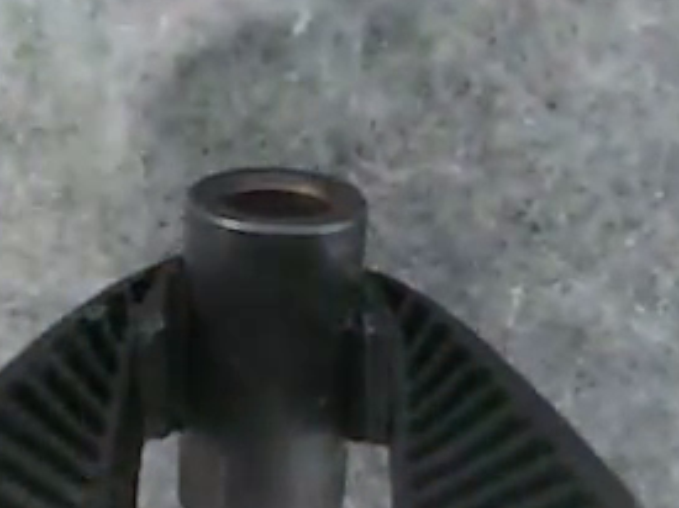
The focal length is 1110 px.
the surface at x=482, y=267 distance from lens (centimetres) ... 13.4
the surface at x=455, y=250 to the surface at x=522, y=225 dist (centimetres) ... 0.9
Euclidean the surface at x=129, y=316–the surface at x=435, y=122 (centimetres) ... 4.2
